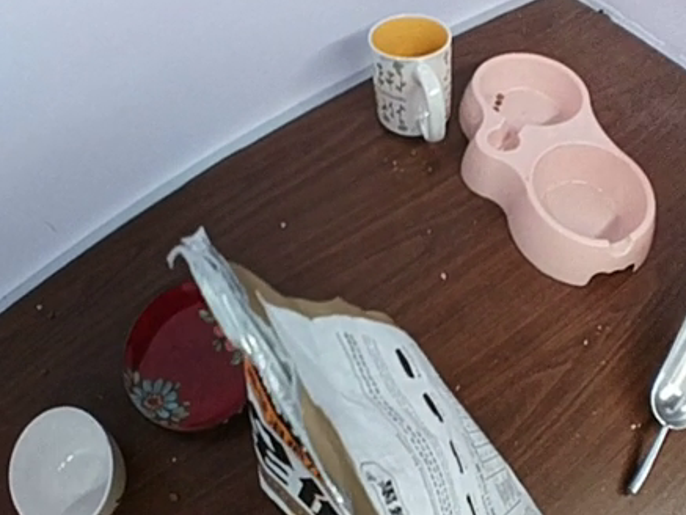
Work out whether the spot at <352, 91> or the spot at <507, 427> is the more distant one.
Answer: the spot at <352, 91>
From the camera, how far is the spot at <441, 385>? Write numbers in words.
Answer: twenty-eight centimetres
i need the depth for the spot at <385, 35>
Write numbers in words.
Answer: fifty-five centimetres
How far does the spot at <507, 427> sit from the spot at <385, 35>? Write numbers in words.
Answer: forty-two centimetres
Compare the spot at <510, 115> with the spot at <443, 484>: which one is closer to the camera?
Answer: the spot at <443, 484>
